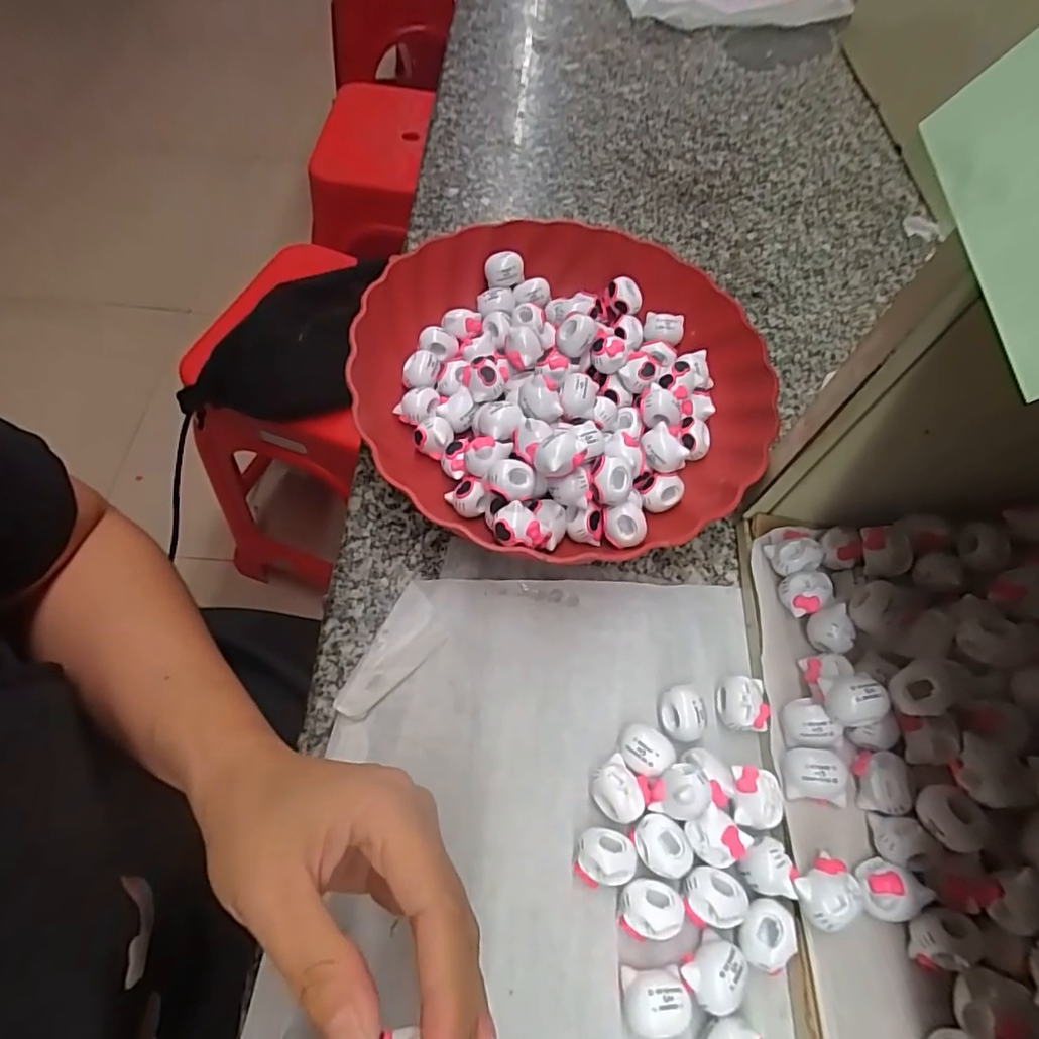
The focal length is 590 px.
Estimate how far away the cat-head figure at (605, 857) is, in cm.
25.1
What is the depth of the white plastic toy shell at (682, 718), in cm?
28.3
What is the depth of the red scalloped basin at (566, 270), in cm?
36.5
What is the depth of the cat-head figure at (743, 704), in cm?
29.0
